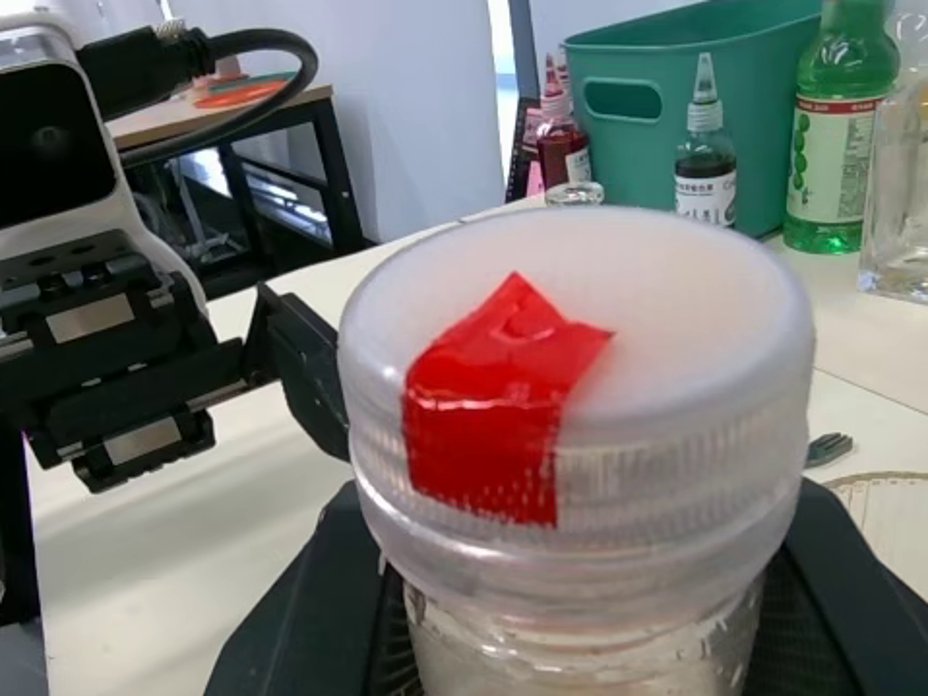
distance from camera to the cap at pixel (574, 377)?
5.5cm.

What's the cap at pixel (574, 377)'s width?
3.6cm.

